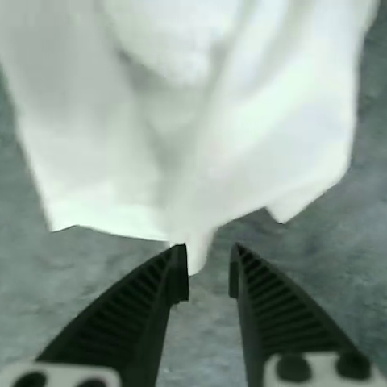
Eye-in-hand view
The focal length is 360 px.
Which is at less depth: the surface at (x=246, y=225) or the white shirt at (x=192, y=121)? Answer: The white shirt at (x=192, y=121).
I need to know which of the surface at (x=75, y=16) and the surface at (x=232, y=241) is farther from the camera. Answer: The surface at (x=232, y=241).
need distance the white shirt at (x=192, y=121) to the surface at (x=232, y=241)
Give it in cm. Answer: 7.5cm.
